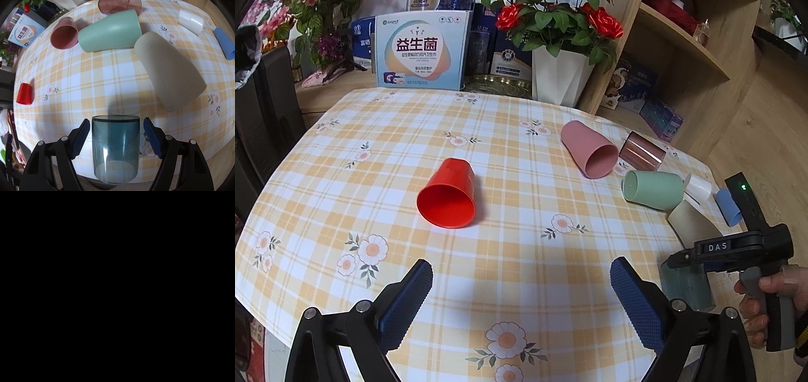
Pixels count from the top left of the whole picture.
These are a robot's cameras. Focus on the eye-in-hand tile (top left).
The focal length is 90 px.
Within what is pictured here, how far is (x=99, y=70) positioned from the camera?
0.548 ft

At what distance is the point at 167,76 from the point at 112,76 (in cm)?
9.7

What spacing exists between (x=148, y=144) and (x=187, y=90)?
4.42 inches

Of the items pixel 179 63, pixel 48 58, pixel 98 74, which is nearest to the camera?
pixel 179 63

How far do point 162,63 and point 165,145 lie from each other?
0.284 ft

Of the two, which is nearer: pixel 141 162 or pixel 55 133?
pixel 141 162

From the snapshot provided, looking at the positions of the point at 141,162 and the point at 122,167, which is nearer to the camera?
the point at 122,167

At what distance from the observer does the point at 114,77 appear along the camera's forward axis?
0.524 ft

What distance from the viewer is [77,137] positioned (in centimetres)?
7.5

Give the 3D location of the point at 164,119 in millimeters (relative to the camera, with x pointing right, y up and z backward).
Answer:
(83, -37, -136)

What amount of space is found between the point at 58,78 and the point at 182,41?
31.1 centimetres

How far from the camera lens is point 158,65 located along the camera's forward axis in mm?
95

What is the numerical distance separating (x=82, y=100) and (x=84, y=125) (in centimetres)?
8.4

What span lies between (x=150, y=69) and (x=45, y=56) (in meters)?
0.32

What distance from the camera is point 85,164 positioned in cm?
15.9

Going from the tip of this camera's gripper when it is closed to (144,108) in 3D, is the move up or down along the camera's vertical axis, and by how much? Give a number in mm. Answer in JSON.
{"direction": "up", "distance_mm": 19}

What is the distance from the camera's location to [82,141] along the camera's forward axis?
84 millimetres

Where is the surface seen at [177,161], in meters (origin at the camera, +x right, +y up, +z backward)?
(0.127, -0.133, -0.120)

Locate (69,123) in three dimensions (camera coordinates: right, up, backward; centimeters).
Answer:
(-10.2, -5.5, -17.3)

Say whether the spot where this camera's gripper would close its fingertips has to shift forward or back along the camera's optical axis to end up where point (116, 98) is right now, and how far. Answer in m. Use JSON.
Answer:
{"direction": "forward", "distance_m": 0.027}

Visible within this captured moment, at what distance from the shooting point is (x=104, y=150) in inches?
3.55

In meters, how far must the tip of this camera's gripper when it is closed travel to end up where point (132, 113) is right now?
0.04

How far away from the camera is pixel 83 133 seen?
91 millimetres

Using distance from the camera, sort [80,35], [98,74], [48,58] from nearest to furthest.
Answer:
[80,35] → [98,74] → [48,58]

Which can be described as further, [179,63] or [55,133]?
[55,133]

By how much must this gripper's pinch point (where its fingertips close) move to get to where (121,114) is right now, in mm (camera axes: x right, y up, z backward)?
(8, 8, -19)

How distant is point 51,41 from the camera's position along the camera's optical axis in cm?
14.2
